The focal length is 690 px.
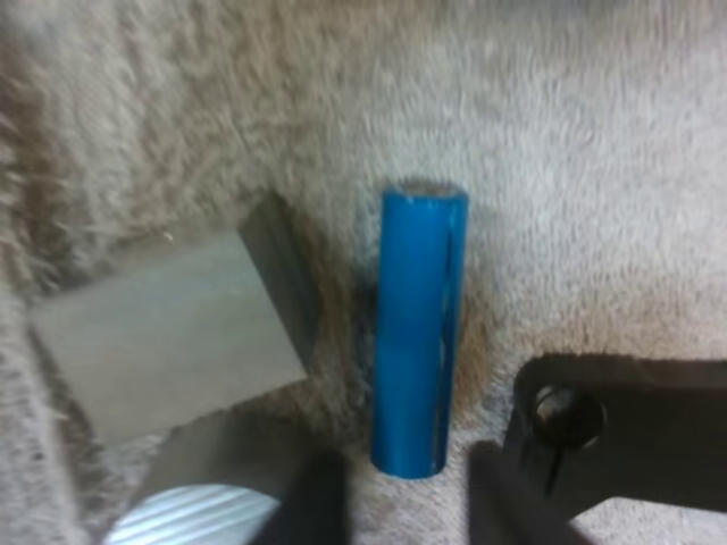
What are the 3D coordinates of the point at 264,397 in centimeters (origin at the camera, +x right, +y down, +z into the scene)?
(-2.7, 2.7, 16.5)

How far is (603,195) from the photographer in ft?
0.494

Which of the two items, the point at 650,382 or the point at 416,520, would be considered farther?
the point at 416,520

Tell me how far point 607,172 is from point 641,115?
0.013 m

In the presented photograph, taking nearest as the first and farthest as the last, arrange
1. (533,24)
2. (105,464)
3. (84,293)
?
1. (84,293)
2. (533,24)
3. (105,464)

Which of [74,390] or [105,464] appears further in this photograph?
[105,464]

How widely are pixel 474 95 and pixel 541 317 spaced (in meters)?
0.052

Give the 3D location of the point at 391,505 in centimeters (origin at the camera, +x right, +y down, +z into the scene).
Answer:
(0.3, 5.6, 17.6)

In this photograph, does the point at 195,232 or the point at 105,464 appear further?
the point at 105,464

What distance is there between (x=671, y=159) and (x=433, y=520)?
0.104 metres

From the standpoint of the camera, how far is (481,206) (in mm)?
151

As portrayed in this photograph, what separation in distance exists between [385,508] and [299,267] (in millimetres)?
70

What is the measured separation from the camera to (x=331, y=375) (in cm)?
16.3

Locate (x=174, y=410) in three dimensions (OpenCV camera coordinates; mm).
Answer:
(-36, 22, 122)

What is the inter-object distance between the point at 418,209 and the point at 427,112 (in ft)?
0.075

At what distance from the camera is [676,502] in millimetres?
160

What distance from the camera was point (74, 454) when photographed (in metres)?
0.168

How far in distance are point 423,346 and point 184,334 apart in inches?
2.01

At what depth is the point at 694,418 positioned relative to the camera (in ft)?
0.500

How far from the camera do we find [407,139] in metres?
0.146

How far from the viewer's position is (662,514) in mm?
179

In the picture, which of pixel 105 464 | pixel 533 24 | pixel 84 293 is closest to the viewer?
pixel 84 293

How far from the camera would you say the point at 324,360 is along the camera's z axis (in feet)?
0.532
